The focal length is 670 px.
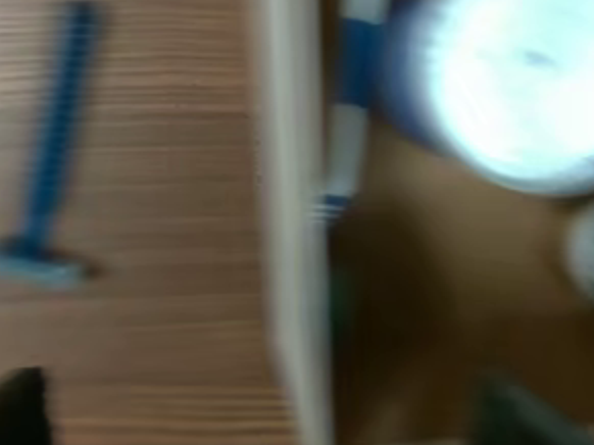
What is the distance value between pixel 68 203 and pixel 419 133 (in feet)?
0.477

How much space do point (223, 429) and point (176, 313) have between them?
0.192 ft

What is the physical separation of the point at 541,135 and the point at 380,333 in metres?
0.125

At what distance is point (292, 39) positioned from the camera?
6.77 inches

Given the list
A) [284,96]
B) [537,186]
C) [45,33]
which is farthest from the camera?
[45,33]

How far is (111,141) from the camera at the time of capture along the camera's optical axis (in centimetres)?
26.9

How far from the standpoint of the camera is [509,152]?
0.210 m

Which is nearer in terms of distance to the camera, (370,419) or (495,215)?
(370,419)

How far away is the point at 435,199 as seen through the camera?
29.1cm

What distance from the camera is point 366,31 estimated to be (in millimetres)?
233

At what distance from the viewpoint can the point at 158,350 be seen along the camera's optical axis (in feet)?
0.957

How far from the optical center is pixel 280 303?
0.947ft

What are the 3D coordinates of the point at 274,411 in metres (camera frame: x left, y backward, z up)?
(0.011, -0.305, -0.084)

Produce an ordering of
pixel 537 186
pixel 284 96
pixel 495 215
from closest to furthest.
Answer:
pixel 284 96, pixel 537 186, pixel 495 215

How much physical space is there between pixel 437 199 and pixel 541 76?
0.308 feet

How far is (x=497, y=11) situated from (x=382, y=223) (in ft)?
0.374

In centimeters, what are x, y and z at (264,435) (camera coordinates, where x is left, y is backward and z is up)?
(1.5, -30.7, -9.6)

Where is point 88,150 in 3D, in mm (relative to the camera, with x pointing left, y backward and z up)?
(86, -269, 30)

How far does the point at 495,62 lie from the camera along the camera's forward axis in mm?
203

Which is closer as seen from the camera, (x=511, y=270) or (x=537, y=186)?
(x=537, y=186)

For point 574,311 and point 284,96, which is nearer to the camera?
point 284,96

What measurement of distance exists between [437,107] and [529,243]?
11.8 cm

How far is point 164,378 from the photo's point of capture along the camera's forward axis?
0.295m
